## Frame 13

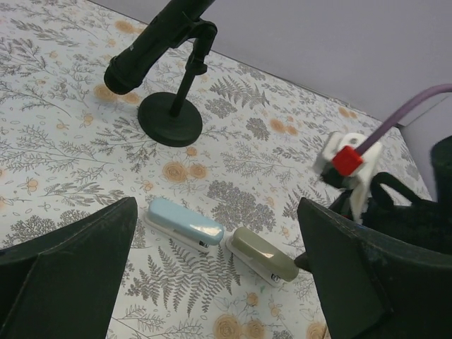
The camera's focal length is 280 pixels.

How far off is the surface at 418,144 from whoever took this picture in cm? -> 87.9
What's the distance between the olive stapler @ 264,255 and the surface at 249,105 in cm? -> 34.9
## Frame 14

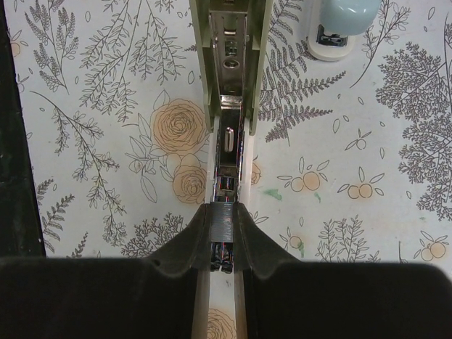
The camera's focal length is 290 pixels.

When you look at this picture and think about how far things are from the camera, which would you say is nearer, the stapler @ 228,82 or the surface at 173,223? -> stapler @ 228,82
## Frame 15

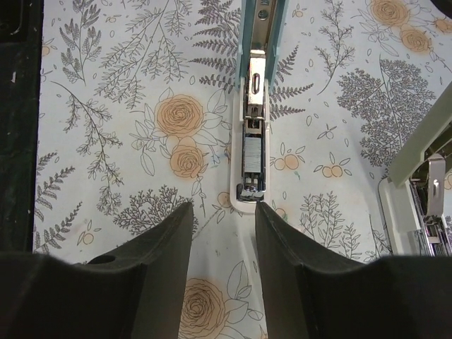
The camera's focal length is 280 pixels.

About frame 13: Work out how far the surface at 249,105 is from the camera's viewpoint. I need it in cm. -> 61.5
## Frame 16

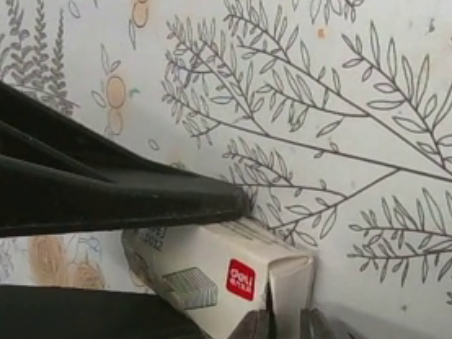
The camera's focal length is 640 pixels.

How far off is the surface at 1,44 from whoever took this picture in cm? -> 30.4
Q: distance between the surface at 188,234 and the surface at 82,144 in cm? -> 3.8
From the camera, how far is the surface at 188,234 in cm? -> 16.2
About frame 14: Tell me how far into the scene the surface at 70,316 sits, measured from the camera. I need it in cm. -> 2.9
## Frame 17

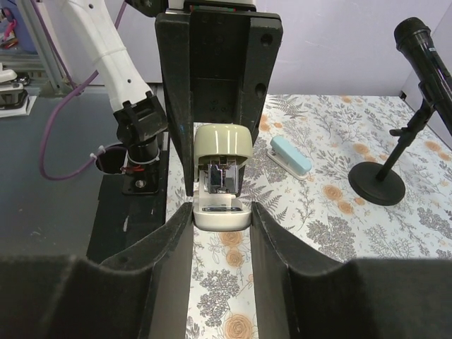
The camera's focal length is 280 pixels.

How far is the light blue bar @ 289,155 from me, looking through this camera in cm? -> 57.4
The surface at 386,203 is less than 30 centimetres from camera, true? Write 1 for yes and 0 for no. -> 0
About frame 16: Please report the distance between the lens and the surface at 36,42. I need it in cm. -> 27.3
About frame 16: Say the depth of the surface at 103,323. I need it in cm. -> 16.5
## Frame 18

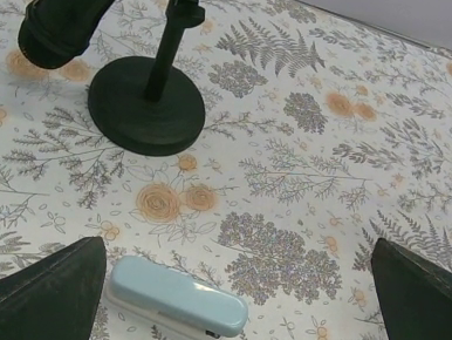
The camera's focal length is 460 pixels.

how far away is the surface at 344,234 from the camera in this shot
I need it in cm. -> 47.2
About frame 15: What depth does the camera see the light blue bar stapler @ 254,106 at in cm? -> 19.6
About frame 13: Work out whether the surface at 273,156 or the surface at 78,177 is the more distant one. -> surface at 273,156
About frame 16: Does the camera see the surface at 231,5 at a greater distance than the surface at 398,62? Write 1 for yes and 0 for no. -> 1
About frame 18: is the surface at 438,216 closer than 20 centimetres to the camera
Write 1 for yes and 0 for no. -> 0
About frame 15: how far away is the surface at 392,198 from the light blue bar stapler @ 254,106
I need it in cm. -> 12.2
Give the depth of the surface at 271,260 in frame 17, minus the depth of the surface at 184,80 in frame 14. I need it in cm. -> -11.9
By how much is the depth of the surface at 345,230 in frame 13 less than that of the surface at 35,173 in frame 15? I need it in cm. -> 11.2
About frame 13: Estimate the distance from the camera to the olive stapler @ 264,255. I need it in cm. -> 38.2
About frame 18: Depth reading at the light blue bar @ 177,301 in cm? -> 32.5
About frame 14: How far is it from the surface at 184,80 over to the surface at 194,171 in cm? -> 6.5
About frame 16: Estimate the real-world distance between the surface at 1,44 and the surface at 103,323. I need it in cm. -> 18.1
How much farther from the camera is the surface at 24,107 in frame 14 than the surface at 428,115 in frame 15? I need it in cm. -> 4.5
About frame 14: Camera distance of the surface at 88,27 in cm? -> 20.7
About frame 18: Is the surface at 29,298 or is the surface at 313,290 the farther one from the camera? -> surface at 313,290
